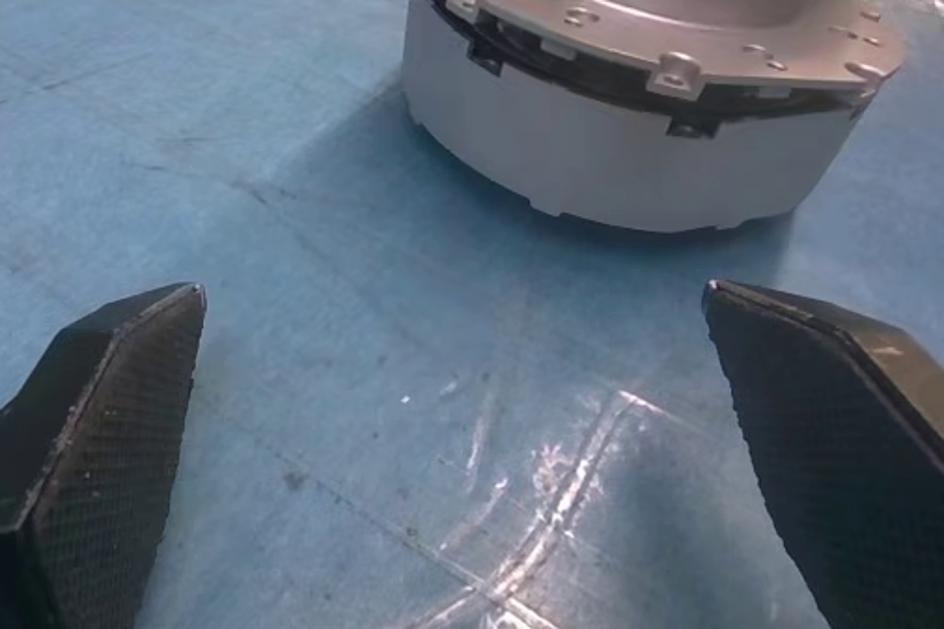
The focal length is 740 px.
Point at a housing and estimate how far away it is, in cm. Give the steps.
Location: (614, 127)
Edges: (409, 20), (868, 104)
Size in the image = sqrt((868 - 409)^2 + (104 - 20)^2) = 467 px
Physical size ≈ 8.3 cm
Distance from the camera = focal length * physical size / size in the image = 740 * 8.3 / 467 = 13.2 cm
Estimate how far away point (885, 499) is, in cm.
6.6
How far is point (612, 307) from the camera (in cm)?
13.6
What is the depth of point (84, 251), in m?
0.135
